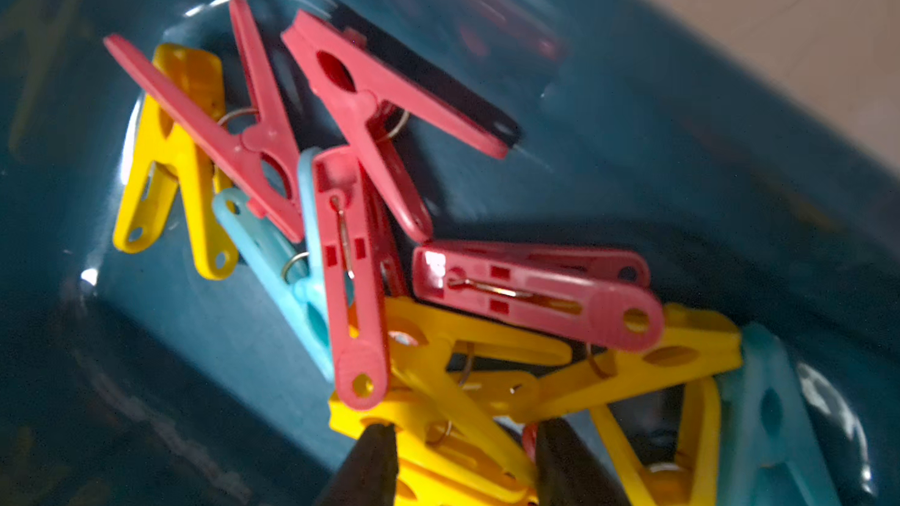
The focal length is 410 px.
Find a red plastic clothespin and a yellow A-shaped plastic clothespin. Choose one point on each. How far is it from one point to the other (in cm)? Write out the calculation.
Red plastic clothespin: pixel (349, 233), depth ≈ 9.7 cm
Yellow A-shaped plastic clothespin: pixel (671, 495), depth ≈ 10.2 cm
Gap in the image plane ≈ 9.9 cm
Depth gap = 10.2 - 9.7 = 0.5 cm
Total distance = sqrt(gap in the image plane^2 + depth gap^2) = sqrt(9.9^2 + 0.5^2) = 9.9 cm
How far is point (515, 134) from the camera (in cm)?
10.5
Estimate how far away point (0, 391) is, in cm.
11.1
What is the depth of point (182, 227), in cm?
12.3
